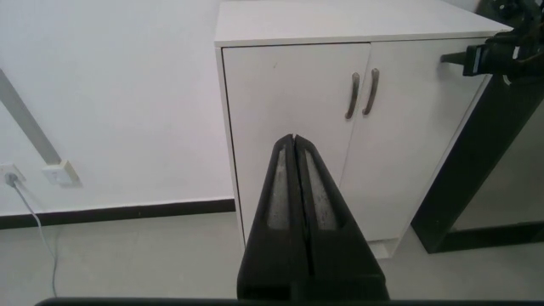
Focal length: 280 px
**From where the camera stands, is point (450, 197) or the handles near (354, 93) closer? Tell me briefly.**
Closer: the handles near (354, 93)

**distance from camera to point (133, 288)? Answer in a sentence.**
It's roughly 88.9 cm from the lens.

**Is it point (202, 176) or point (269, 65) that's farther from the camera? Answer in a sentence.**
Point (202, 176), it's more distant.

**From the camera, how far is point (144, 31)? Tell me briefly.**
Roughly 65.6 cm.

